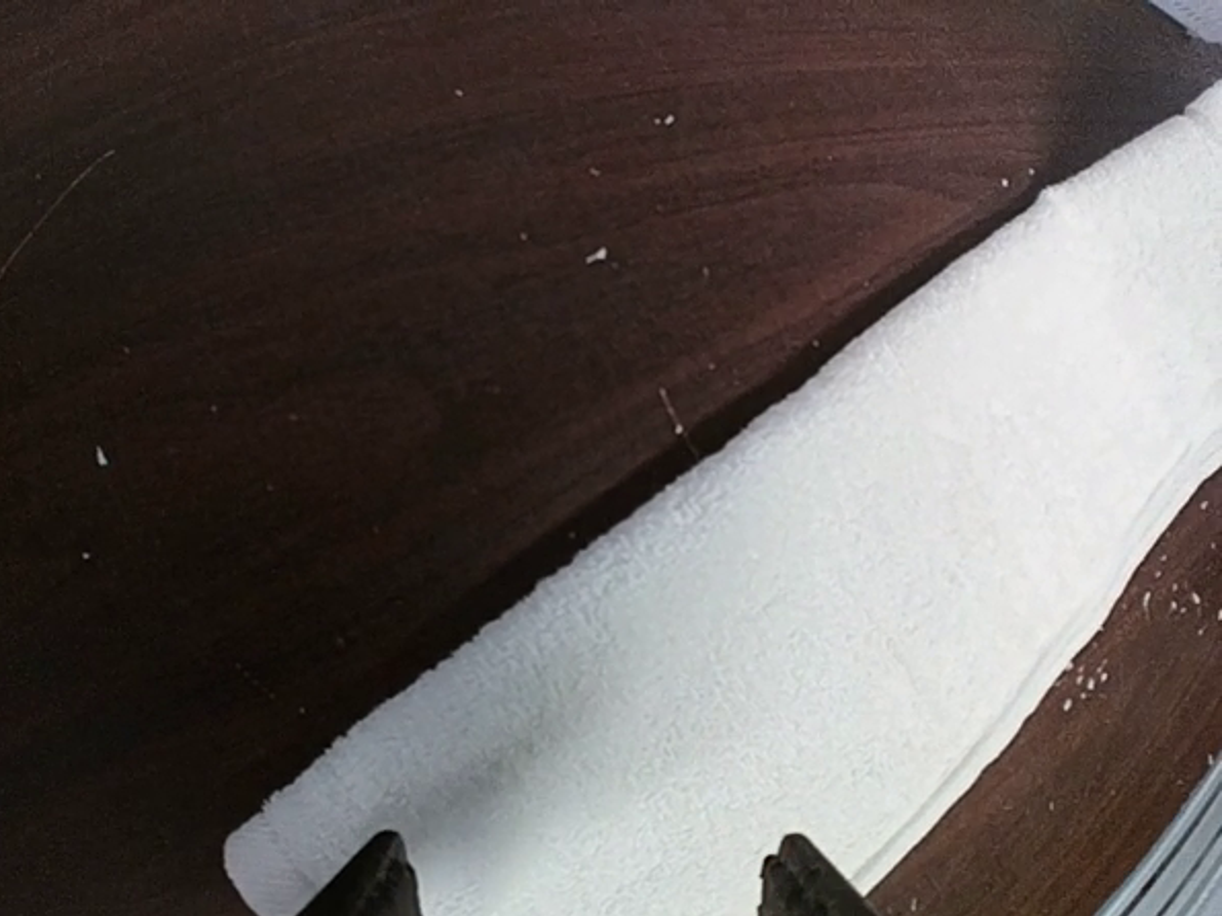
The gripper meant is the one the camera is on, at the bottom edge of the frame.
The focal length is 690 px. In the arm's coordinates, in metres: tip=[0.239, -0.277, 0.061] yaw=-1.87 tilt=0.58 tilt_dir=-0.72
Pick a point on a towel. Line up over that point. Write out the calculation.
Towel: at (808, 641)
Spot straight below the gripper: (531, 783)
Error right in the image: about 0.067 m
Error up in the image: about 0.029 m
Image right, in the arm's axes = (cos(yaw), sin(yaw)) = (cos(-1.87), sin(-1.87)) = (-0.295, -0.956)
Image up, in the arm's axes = (-sin(yaw), cos(yaw)) = (0.956, -0.295)
Move = error right * image right + error up * image up = 0.067 * (-0.295, -0.956) + 0.029 * (0.956, -0.295) = (0.008, -0.073) m
New position = tip + move = (0.239, -0.277) + (0.008, -0.073) = (0.247, -0.350) m
Length of the move = sqrt(0.008^2 + (-0.073)^2) = 0.073 m
Lined up before moving (within 0.02 m)? 0.073 >= 0.02, so no
